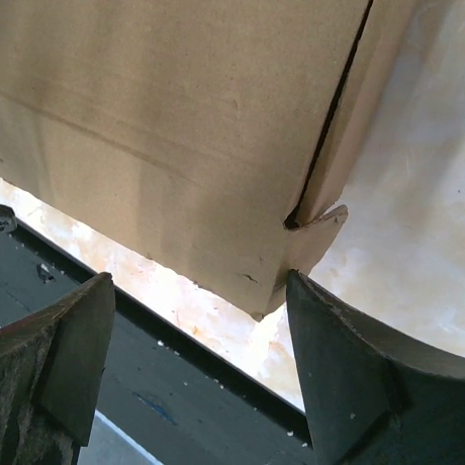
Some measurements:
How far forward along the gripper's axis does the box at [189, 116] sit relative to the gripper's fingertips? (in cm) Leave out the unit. 3.7
